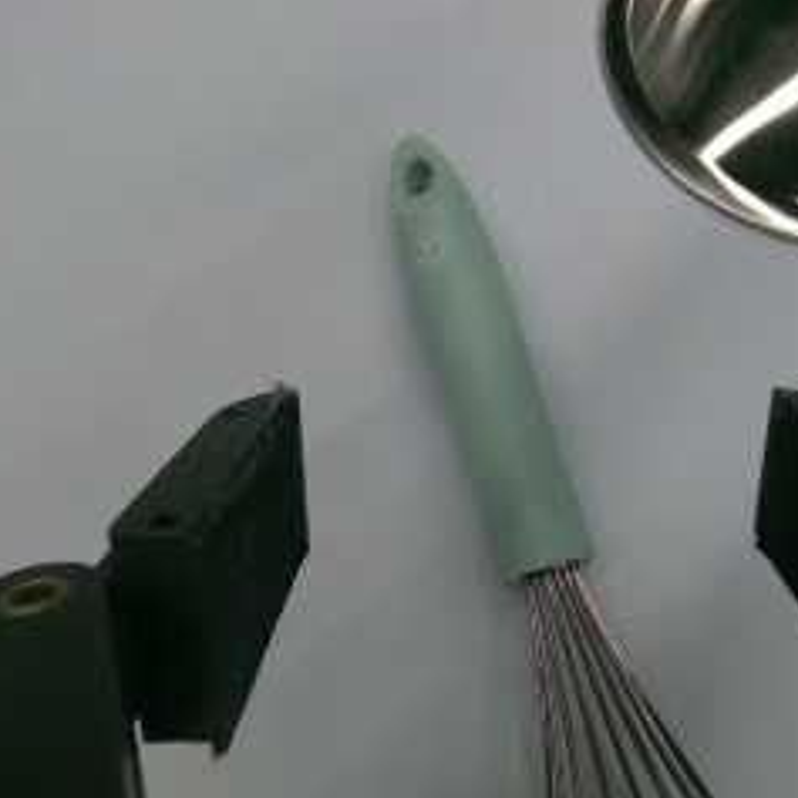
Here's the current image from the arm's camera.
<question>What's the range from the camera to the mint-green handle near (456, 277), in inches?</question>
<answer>7.0 inches</answer>
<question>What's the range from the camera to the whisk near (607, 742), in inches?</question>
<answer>6.2 inches</answer>
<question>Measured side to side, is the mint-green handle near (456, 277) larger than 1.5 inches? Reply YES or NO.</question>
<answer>NO</answer>
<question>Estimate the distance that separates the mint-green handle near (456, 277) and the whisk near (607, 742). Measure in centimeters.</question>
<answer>11.1 centimeters</answer>
